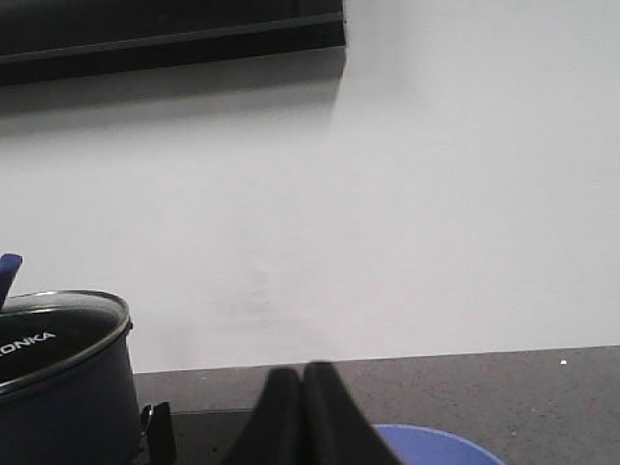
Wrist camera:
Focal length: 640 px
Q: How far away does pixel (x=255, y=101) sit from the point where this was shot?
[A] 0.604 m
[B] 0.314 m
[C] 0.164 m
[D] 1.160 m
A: [A]
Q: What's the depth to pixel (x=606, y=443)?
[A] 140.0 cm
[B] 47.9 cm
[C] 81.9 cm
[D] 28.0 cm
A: [B]
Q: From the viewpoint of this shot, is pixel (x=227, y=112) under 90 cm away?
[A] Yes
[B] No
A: [A]
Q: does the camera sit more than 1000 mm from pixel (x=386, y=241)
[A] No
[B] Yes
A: [A]
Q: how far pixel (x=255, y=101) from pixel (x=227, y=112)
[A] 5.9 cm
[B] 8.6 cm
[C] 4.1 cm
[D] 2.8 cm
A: [D]
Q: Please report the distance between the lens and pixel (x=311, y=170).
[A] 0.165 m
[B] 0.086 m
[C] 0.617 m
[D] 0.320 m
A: [C]
